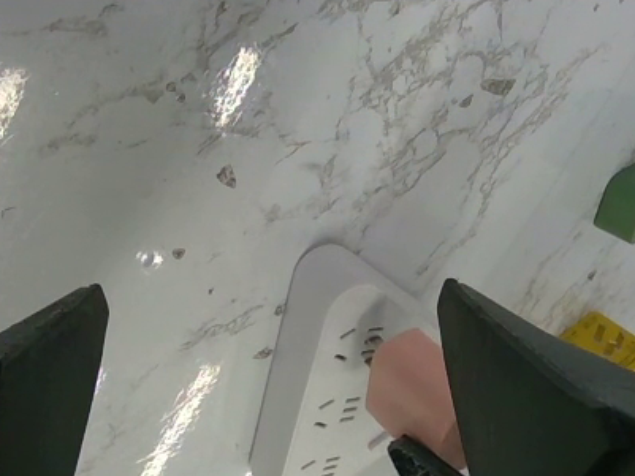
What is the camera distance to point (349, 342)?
0.891ft

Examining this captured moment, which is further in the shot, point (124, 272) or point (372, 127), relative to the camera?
point (372, 127)

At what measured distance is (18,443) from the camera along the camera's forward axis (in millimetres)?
95

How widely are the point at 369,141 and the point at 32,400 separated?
18.6cm

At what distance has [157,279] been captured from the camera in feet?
0.741

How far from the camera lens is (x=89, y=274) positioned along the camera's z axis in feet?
0.674

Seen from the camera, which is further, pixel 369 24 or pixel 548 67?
pixel 548 67

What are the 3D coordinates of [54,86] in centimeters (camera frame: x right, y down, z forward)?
(-7.2, -4.2, 16.5)

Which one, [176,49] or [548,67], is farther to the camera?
[548,67]

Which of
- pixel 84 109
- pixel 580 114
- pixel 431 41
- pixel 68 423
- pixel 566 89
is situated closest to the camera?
pixel 68 423

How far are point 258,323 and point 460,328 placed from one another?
6.17 inches

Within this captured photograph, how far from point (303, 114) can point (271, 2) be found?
46 mm

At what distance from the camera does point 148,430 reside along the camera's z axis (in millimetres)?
269

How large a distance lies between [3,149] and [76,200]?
0.029 metres

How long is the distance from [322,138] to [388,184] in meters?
0.054

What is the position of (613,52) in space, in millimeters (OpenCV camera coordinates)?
(164, -103, 350)

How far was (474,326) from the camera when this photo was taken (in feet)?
0.406

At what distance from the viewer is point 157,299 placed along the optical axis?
0.231 metres

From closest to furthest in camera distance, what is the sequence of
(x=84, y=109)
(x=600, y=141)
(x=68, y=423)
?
(x=68, y=423)
(x=84, y=109)
(x=600, y=141)

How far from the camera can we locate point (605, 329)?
0.553 meters

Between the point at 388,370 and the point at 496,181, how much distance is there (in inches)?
5.72

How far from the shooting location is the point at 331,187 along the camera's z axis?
0.854ft

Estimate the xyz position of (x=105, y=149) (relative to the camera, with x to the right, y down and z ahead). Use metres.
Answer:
(-0.065, -0.027, 0.184)
